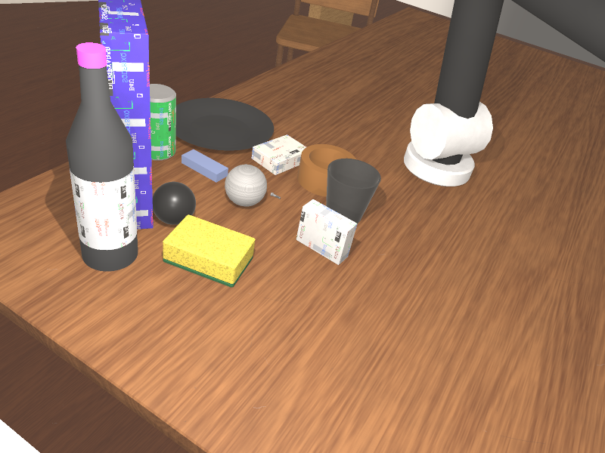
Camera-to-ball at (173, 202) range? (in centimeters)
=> About 77.8 centimeters
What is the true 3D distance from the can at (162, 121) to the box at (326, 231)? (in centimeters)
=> About 35.3 centimeters
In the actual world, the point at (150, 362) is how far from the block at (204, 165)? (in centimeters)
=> About 41.2 centimeters
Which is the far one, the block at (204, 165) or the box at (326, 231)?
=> The block
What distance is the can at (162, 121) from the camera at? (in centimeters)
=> About 90.4 centimeters
